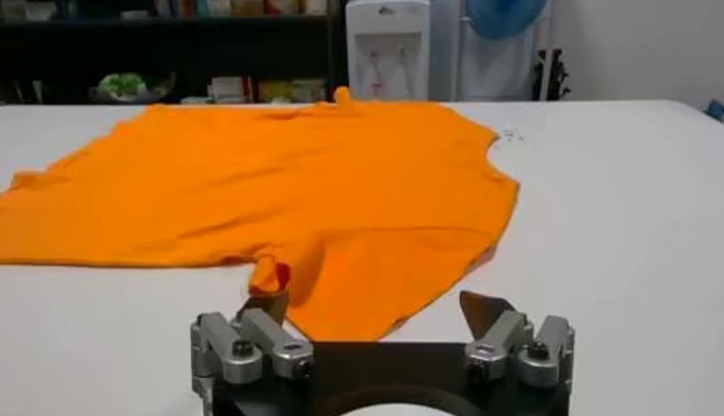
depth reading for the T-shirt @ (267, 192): 46 cm
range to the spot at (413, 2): 152 cm
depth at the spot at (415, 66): 163 cm
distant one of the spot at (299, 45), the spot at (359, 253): the spot at (299, 45)
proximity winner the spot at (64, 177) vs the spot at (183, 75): the spot at (64, 177)
